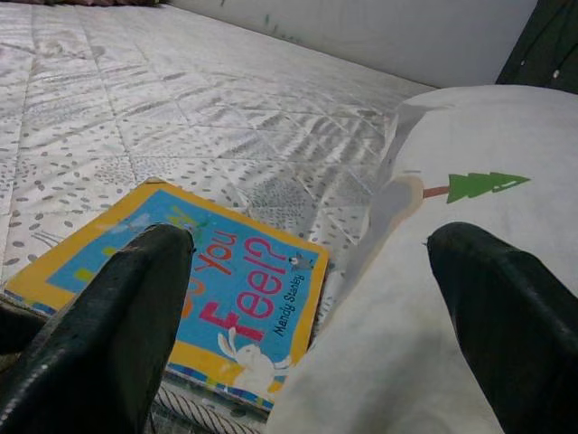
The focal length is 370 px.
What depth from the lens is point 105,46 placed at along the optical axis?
0.752 meters

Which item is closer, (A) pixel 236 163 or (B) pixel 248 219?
(B) pixel 248 219

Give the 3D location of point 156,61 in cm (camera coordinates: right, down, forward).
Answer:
(-26.8, -30.9, 74.9)

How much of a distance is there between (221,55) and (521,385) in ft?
3.195

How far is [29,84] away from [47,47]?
216 mm

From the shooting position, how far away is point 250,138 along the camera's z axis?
0.532 metres

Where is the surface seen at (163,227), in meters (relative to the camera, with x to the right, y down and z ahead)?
(-0.032, 0.004, 0.095)

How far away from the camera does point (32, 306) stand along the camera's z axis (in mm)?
221

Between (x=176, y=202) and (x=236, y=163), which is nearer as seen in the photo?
(x=176, y=202)

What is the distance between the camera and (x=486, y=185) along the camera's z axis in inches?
8.94

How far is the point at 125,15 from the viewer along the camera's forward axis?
107.9cm

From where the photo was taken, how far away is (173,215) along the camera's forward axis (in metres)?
0.329

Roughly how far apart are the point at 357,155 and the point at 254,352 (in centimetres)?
41.2

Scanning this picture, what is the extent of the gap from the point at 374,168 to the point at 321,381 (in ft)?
1.392

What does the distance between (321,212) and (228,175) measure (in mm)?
114

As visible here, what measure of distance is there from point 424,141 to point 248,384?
243 millimetres

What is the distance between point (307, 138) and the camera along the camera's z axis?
1.935ft

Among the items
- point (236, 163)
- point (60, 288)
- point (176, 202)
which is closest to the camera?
point (60, 288)

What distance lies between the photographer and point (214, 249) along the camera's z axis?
1.017 feet

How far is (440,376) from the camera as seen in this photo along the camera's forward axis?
153mm

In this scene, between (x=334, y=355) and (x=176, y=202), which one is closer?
(x=334, y=355)

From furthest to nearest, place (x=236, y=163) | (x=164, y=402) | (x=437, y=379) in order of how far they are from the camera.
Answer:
(x=236, y=163)
(x=164, y=402)
(x=437, y=379)

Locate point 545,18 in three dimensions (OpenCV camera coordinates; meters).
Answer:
(0.684, -0.518, 0.988)
